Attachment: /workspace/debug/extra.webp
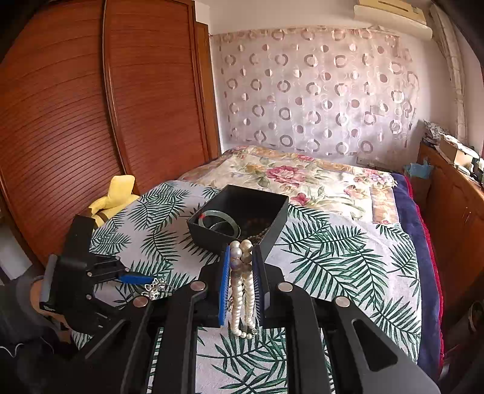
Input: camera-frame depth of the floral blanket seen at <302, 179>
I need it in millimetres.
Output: I'd estimate 1091 millimeters.
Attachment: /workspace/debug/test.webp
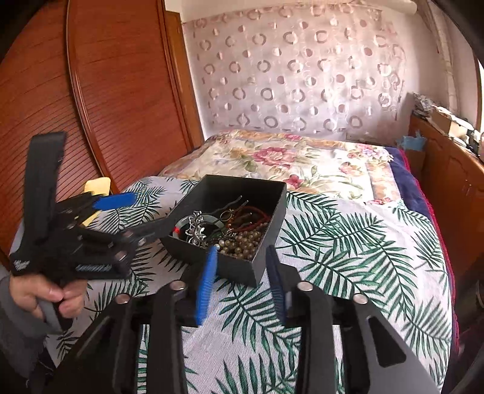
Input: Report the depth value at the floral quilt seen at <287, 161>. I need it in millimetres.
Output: The floral quilt seen at <287, 161> sits about 1006 millimeters away.
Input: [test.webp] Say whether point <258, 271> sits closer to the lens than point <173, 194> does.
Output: yes
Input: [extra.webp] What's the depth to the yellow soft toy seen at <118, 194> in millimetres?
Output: The yellow soft toy seen at <118, 194> sits about 630 millimeters away.
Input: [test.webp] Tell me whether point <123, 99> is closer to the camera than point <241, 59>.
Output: yes
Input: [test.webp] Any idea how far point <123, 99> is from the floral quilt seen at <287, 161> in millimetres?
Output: roughly 997 millimeters
